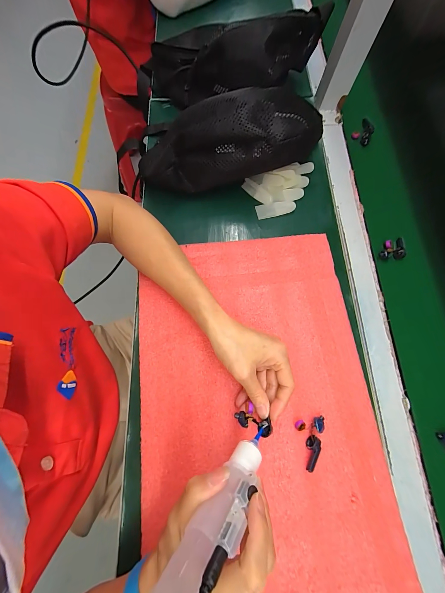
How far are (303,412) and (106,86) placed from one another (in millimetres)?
1167

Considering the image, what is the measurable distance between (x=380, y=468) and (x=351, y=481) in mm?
36

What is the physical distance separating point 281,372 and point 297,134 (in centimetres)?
28.5

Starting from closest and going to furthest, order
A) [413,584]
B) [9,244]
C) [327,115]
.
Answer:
[9,244] < [413,584] < [327,115]

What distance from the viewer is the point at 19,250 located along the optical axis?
210 millimetres

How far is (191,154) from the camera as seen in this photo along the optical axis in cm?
33.3

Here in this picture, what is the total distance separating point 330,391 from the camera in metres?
0.295

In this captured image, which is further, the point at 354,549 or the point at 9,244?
the point at 354,549

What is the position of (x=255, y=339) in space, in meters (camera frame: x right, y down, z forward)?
(0.033, 0.044, 0.253)

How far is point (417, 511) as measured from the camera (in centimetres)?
26.7

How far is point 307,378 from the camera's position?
30.0 centimetres

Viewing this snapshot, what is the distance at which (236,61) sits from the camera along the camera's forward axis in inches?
14.33

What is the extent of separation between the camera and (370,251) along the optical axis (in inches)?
14.35

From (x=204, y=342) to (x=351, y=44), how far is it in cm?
46.1

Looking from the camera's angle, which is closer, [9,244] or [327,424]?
[9,244]

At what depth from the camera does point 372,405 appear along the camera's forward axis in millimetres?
296

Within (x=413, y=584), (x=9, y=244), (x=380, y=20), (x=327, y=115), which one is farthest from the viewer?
(x=327, y=115)

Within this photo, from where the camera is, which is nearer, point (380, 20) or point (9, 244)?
point (9, 244)

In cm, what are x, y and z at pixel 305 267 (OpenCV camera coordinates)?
(11.5, -4.0, 34.4)

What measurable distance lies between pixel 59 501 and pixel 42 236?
24.7 cm

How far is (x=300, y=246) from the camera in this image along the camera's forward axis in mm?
352

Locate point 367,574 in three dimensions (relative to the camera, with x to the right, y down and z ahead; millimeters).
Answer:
(141, 271, 242)

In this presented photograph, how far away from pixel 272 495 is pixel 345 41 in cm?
58.8
